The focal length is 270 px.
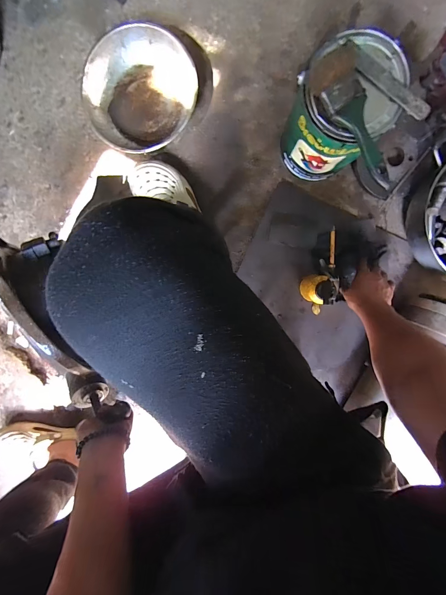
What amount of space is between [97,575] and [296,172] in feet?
2.393

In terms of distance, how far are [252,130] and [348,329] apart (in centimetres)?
53.8

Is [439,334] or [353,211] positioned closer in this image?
[439,334]

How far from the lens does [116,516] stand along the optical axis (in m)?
0.315

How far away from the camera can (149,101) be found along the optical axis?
0.633 meters

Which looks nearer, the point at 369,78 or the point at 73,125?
the point at 369,78

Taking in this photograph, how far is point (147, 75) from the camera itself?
62.8cm

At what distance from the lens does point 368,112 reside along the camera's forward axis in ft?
1.391

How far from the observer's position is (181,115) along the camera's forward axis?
62.1 cm

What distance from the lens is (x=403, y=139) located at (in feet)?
1.985

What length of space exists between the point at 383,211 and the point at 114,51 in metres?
0.716

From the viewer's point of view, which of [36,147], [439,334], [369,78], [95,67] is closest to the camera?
[369,78]

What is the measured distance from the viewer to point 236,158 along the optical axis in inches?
24.93

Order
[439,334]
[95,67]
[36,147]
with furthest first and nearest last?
[36,147] > [95,67] > [439,334]

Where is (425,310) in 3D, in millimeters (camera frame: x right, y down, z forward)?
(414, 27, 541)

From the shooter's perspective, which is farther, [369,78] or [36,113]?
[36,113]

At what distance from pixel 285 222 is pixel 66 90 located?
62.1 centimetres

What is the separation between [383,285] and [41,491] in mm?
749

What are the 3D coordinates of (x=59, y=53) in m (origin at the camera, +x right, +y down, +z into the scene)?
(-0.391, -0.583, 0.634)

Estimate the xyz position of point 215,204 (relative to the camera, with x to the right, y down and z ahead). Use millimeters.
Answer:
(-17, -224, 641)

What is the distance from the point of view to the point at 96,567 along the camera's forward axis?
27.3 cm

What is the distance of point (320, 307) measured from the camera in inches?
25.79

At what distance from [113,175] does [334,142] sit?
1.669 feet
